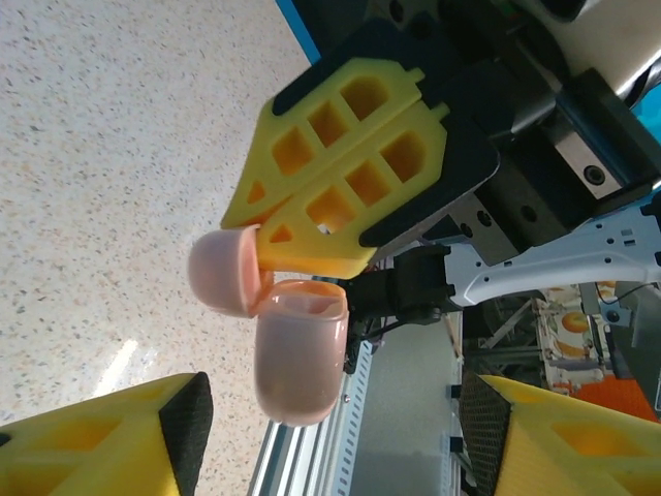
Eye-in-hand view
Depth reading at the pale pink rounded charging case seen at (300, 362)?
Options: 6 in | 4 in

4 in

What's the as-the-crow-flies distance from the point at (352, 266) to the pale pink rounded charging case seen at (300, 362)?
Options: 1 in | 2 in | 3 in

1 in

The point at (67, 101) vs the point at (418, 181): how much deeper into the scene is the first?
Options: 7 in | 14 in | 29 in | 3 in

7 in

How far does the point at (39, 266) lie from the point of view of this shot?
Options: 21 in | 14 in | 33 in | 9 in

9 in

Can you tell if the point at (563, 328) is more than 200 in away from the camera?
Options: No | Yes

No

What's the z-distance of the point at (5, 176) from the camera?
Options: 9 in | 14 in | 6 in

9 in

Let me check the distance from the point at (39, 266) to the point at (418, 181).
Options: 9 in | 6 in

9 in

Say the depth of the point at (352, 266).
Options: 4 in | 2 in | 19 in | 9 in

4 in

